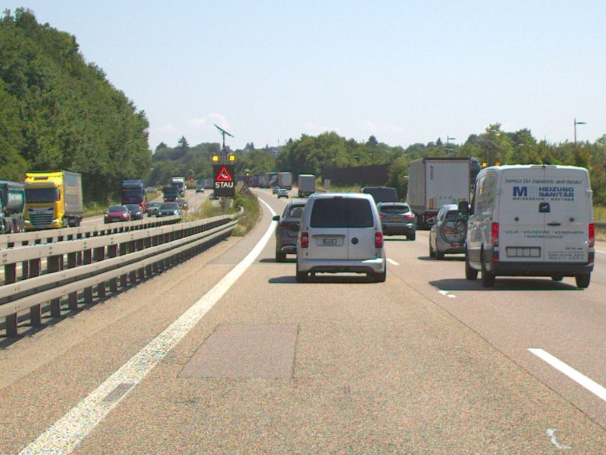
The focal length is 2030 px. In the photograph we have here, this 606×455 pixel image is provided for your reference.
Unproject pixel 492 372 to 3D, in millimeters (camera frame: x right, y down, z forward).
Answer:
(1763, 1338, 18867)

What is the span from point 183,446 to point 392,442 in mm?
1360

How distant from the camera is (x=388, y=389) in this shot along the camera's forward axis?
17.1 meters

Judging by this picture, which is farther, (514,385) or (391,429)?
(514,385)

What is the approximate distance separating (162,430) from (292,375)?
4.60 metres

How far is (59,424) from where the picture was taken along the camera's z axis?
46.8ft

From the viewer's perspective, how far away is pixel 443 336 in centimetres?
2389

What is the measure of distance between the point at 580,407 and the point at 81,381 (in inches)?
178

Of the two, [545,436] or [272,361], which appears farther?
[272,361]

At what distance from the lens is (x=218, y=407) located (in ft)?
50.5

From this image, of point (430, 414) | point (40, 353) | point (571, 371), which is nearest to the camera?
point (430, 414)

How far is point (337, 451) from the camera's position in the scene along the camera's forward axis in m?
12.7

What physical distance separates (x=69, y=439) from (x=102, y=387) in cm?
368

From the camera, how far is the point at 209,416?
48.4ft

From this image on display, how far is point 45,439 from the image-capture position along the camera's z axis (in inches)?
520

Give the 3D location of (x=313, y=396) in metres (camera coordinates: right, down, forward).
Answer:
(0.09, 1.36, 16.49)

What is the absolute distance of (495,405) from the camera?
15.9m

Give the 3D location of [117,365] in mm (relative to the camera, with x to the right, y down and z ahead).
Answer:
(-1746, 1287, 19155)

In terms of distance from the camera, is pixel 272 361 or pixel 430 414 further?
pixel 272 361

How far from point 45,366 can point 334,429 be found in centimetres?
598

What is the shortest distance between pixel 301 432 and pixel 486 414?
1879 mm

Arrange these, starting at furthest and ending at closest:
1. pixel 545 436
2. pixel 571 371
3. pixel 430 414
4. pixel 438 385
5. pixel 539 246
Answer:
pixel 539 246 > pixel 571 371 > pixel 438 385 > pixel 430 414 > pixel 545 436

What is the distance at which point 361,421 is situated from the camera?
1451 cm
